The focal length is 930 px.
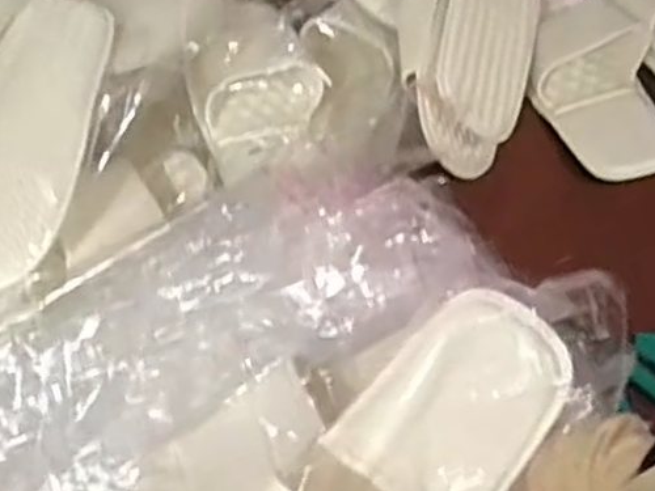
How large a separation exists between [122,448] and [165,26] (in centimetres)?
31.5

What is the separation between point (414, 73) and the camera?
0.708 metres

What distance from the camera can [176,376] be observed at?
583mm

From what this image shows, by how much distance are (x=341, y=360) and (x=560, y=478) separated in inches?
6.53

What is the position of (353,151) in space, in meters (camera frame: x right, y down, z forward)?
(0.022, -0.076, 0.737)

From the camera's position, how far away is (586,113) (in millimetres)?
744

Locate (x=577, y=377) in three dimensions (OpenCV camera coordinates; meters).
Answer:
(0.132, 0.069, 0.483)

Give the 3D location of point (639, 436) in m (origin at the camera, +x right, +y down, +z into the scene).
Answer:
(0.155, 0.094, 0.452)

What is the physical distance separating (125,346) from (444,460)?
0.222m

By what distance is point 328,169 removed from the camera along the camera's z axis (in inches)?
25.67

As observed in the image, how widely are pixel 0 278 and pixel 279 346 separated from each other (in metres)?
0.188

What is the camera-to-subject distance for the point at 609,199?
2.346ft

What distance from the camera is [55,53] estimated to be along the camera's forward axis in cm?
67.7

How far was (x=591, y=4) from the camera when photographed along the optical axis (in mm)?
808

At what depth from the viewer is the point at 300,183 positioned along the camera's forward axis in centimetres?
64.9

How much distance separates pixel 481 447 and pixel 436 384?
0.040m

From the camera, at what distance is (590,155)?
0.723m
